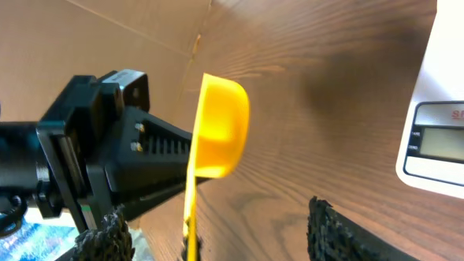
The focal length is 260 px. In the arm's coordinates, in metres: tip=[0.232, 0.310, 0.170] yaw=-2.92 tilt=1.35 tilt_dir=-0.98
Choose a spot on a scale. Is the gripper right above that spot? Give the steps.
Scale: at (429, 165)
Spot straight below the gripper: below the picture
Error right in the picture ≈ 0.036 m
Error up in the picture ≈ 0.069 m
Picture right, in the arm's axes = (cos(yaw), sin(yaw)) = (cos(-2.92), sin(-2.92)) = (-0.976, -0.220)
Picture up, in the arm's axes = (-sin(yaw), cos(yaw)) = (0.220, -0.976)
Move = error right × picture right + error up × picture up = 0.036 × (-0.976, -0.220) + 0.069 × (0.220, -0.976) = (-0.020, -0.075) m
New position = tip + move = (0.232, 0.310) + (-0.020, -0.075) = (0.212, 0.235) m
Length of the move = √((-0.020)² + (-0.075)²) = 0.078 m
Lined up (within 0.02 m)? 0.078 ≥ 0.02, so no
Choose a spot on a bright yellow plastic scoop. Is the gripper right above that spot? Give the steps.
Bright yellow plastic scoop: at (221, 121)
Spot straight below the gripper: below the picture
Error right in the picture ≈ -0.004 m
Error up in the picture ≈ 0.069 m
Picture right, in the arm's axes = (cos(yaw), sin(yaw)) = (cos(-2.92), sin(-2.92)) = (-0.976, -0.220)
Picture up, in the arm's axes = (-sin(yaw), cos(yaw)) = (0.220, -0.976)
Move = error right × picture right + error up × picture up = -0.004 × (-0.976, -0.220) + 0.069 × (0.220, -0.976) = (0.019, -0.066) m
New position = tip + move = (0.232, 0.310) + (0.019, -0.066) = (0.251, 0.244) m
Length of the move = √(0.019² + (-0.066)²) = 0.069 m
Lined up (within 0.02 m)? 0.069 ≥ 0.02, so no
